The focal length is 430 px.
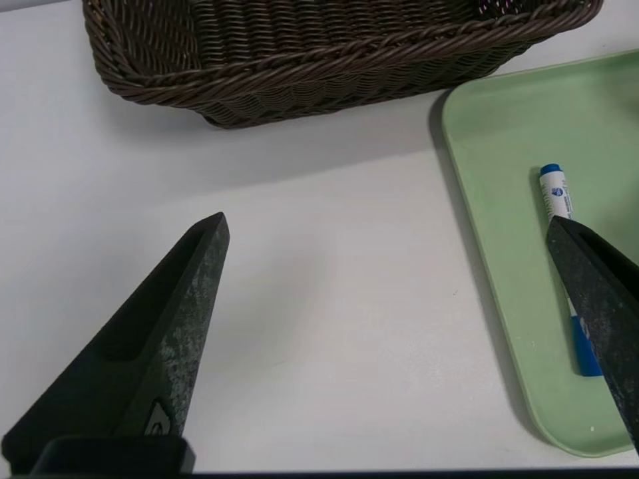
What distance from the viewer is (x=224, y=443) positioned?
27.4cm

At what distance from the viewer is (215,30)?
35.6 cm

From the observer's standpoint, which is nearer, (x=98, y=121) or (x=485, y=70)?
(x=485, y=70)

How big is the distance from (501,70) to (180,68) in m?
0.246

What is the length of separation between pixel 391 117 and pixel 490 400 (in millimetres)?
216

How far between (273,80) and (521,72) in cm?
20.4

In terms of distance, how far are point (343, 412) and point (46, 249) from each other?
24.3 centimetres

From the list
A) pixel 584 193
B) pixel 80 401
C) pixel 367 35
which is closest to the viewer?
pixel 80 401

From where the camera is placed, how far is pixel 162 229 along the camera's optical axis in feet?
1.057

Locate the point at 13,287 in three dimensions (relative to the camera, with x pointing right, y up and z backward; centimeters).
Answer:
(-21.5, -3.4, -32.1)

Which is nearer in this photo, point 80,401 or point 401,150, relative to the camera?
point 80,401

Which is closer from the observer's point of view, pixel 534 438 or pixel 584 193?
pixel 534 438

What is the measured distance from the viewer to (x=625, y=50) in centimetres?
32.9

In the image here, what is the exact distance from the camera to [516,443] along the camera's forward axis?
0.835 ft

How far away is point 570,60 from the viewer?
332 mm

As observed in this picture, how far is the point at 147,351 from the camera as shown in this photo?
3.07 inches

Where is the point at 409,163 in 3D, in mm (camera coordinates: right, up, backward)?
(68, 57, -318)

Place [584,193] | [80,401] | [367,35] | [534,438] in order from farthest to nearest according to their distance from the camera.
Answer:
[367,35]
[584,193]
[534,438]
[80,401]

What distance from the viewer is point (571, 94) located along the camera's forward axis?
0.321 meters

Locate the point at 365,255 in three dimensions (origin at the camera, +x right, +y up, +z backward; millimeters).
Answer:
(33, -11, -300)

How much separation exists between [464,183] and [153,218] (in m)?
0.228

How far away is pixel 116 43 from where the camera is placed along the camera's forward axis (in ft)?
0.805

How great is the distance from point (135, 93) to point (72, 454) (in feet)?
0.709
